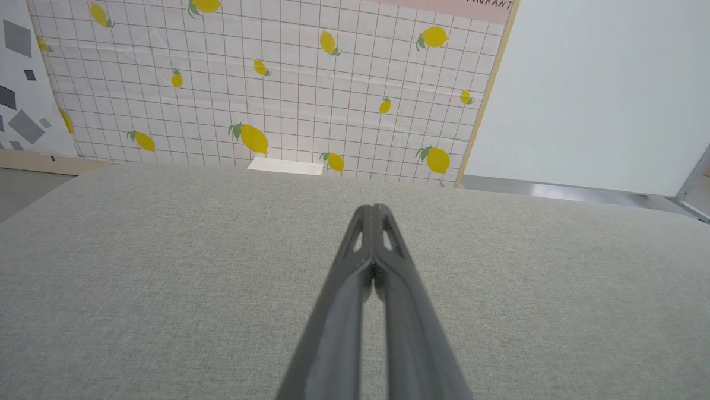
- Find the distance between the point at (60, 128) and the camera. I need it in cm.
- 83.9 cm
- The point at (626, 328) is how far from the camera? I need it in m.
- 0.248 m
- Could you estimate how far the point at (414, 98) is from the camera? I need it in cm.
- 81.4 cm
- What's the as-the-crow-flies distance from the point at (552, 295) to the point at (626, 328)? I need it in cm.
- 6.5 cm
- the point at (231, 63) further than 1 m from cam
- nope
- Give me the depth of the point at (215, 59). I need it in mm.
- 757 mm
